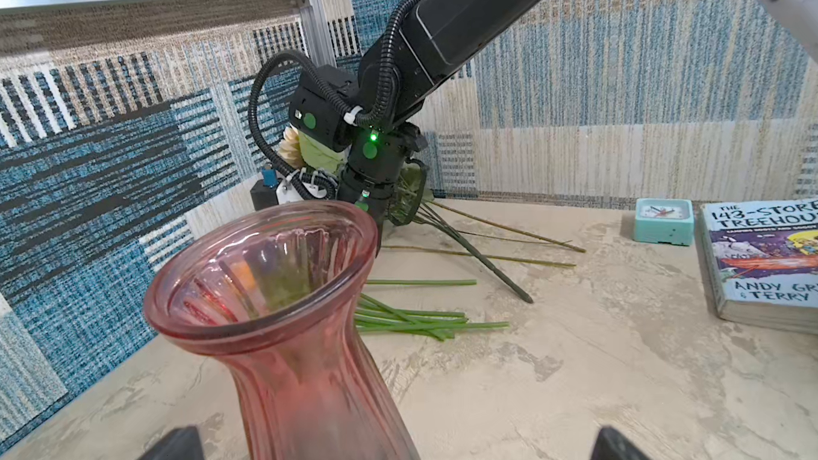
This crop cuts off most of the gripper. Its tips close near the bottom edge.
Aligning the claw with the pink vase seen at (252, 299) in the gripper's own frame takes 0.07 metres left and 0.04 metres down.
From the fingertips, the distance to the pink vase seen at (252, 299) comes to 0.13 metres.
